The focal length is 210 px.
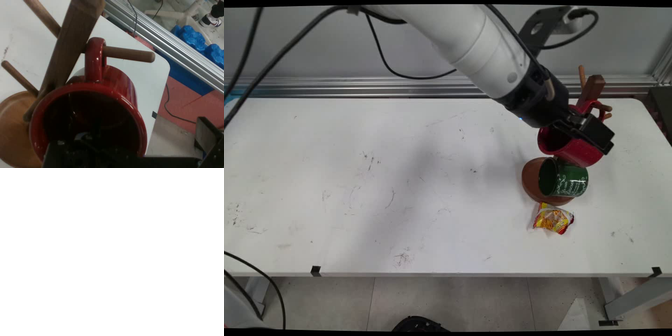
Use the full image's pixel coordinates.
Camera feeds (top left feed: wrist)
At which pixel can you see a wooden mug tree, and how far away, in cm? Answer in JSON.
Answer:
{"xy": [75, 38], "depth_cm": 17.7}

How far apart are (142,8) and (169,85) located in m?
0.955

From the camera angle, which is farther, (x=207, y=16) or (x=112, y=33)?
(x=207, y=16)

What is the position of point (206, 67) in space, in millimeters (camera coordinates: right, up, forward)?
(373, 67, 849)

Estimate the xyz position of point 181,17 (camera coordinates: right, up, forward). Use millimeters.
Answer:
(549, 519, 1683)

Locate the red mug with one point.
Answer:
(102,104)

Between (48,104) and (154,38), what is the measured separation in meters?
0.715

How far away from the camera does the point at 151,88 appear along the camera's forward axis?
22.98 inches

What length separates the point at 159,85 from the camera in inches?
23.75

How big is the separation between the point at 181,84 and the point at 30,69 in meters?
0.783

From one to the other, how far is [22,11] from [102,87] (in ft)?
1.472

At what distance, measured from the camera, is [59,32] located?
189 mm

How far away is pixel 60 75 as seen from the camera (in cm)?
21.9

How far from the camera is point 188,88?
41.33 inches

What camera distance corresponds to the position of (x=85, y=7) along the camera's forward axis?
155mm

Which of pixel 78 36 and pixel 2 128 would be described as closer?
pixel 78 36

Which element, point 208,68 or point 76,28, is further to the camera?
point 208,68

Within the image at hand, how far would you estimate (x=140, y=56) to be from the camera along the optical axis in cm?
17.6

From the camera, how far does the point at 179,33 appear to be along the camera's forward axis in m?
0.936
